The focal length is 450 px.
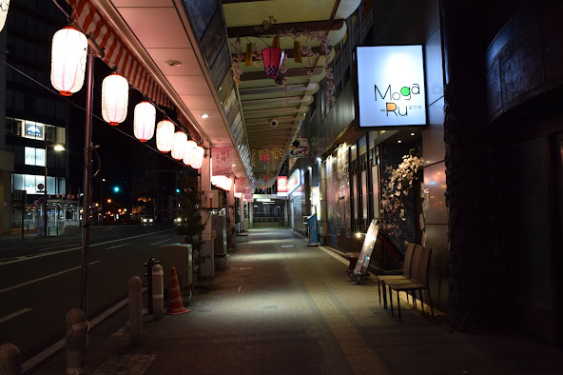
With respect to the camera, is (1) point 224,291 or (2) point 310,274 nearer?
(1) point 224,291

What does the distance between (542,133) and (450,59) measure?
166 centimetres

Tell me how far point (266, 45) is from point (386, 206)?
222 inches

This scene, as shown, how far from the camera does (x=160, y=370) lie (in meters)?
5.24

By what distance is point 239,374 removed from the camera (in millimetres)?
5030

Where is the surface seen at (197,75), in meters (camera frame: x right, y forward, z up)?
(-1.54, 8.31, 2.05)

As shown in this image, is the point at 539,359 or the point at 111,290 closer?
the point at 539,359

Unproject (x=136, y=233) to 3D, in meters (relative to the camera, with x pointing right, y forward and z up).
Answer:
(-13.76, 42.82, -4.38)

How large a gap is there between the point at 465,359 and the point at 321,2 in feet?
27.8

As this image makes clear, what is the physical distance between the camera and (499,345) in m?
5.70

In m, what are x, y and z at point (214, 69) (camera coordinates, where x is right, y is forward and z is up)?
(-1.38, 9.30, 2.43)

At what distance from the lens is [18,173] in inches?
2222

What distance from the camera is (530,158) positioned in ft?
19.4

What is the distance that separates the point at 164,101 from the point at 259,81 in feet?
23.3

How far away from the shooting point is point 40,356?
20.2ft

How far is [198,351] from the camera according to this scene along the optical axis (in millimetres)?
5928

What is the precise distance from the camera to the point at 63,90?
19.4ft

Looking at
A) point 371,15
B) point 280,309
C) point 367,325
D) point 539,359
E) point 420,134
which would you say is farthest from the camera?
point 371,15

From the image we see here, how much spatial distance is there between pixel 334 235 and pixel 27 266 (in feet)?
41.4

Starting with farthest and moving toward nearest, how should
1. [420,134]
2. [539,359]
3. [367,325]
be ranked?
[420,134] → [367,325] → [539,359]

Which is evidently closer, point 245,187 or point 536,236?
point 536,236

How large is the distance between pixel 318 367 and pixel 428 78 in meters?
5.22

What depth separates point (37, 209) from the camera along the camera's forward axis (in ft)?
137
